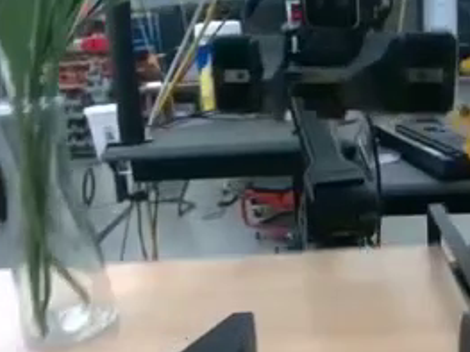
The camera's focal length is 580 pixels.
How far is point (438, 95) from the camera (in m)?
0.42
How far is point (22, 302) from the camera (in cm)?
35.5
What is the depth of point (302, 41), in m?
0.44
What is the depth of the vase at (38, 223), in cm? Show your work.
Real span: about 4.5 cm
Edge pixels: (8, 228), (86, 216)
Span in the image = sqrt((86 - 8)^2 + (228 - 216)^2) = 79 px
Depth = focal length * real span / span in the image = 580 * 4.5 / 79 = 33.0 cm
